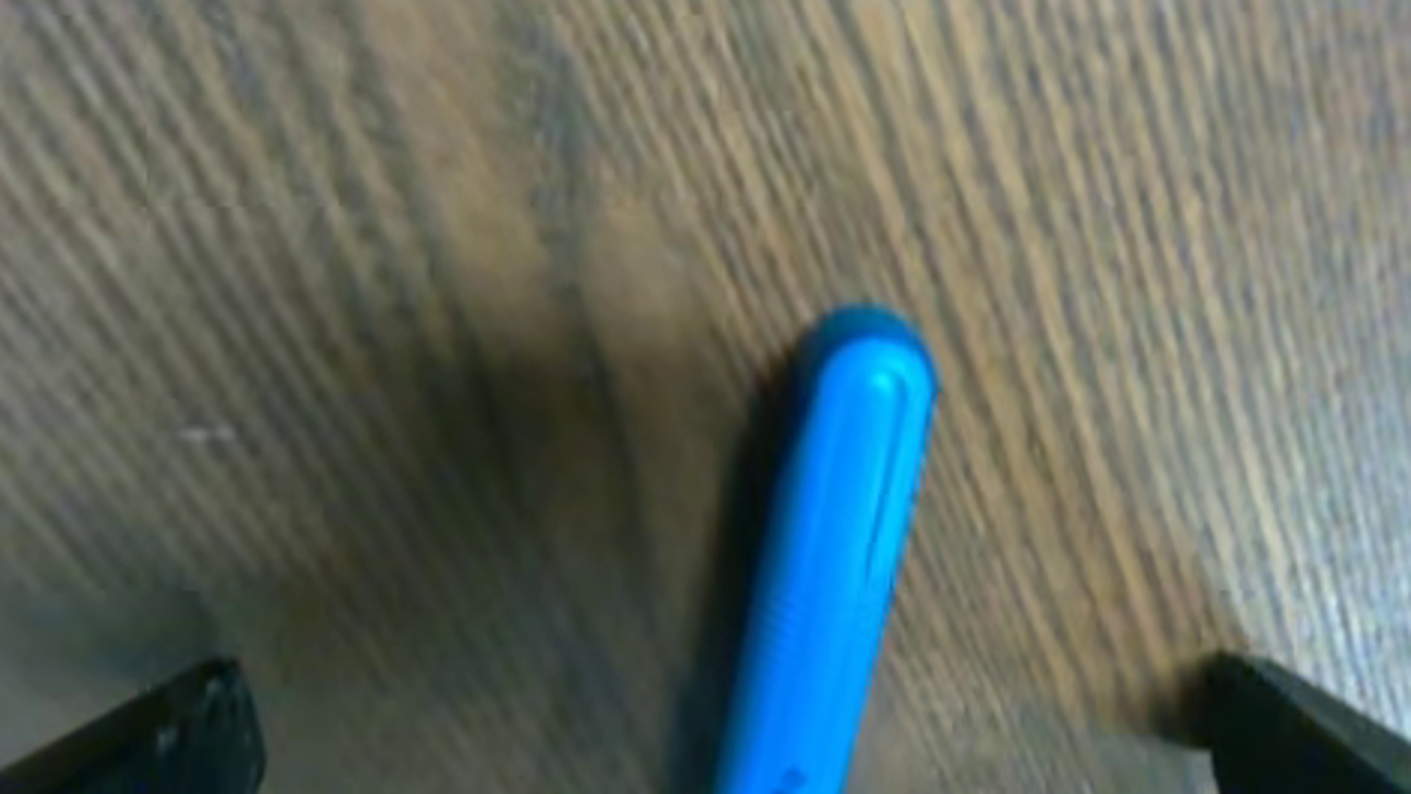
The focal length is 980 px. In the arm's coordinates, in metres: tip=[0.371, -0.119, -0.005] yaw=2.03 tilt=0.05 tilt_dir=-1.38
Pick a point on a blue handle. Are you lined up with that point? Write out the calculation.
Blue handle: at (819, 573)
Spot straight below the gripper: (710, 716)
Offset right in the image ~ 0.009 m
Offset up in the image ~ 0.021 m
Image right, in the arm's axes = (cos(yaw), sin(yaw)) = (cos(2.03), sin(2.03)) = (-0.443, 0.896)
Image up, in the arm's axes = (-sin(yaw), cos(yaw)) = (-0.896, -0.443)
Move = offset right * image right + offset up * image up = 0.009 * (-0.443, 0.896) + 0.021 * (-0.896, -0.443) = (-0.023, -0.001) m
Target = tip + move = (0.371, -0.119) + (-0.023, -0.001) = (0.348, -0.120) m
Length of the move = sqrt((-0.023)**2 + (-0.001)**2) = 0.023 m
Lined up (within 0.02 m)? 0.023 >= 0.02, so no
